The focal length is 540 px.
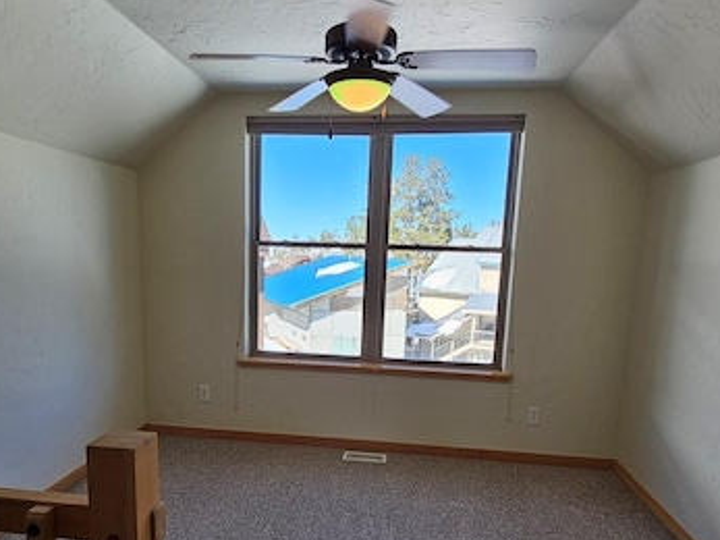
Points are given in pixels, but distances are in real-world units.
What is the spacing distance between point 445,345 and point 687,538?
1776mm

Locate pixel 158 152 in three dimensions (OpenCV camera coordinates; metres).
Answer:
(-1.42, -0.79, 3.83)

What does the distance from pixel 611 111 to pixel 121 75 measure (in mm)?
2648

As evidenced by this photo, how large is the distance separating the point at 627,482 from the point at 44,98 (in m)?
3.88

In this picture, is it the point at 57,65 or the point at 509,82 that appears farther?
the point at 509,82

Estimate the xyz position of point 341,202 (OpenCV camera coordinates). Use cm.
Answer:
(-14, -44, 383)

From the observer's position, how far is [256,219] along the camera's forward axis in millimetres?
3898

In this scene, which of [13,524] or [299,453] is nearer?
[13,524]

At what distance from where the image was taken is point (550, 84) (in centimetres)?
344

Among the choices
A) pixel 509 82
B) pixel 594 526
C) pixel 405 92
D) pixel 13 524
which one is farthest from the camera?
pixel 509 82

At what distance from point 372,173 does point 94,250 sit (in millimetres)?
1871

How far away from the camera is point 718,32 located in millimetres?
2106

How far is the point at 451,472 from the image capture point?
3.44 metres

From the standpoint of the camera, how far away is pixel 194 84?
3364 millimetres

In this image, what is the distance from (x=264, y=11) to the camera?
2405mm

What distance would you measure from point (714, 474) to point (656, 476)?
565mm

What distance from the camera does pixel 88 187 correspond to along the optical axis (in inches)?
129

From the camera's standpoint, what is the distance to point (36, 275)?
2.81 m

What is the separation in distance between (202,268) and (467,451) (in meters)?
2.28

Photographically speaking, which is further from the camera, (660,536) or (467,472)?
(467,472)

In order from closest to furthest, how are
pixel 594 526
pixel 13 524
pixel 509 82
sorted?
1. pixel 13 524
2. pixel 594 526
3. pixel 509 82

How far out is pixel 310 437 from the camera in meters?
3.81

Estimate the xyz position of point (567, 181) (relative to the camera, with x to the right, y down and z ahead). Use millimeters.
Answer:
(1299, -525, 3561)
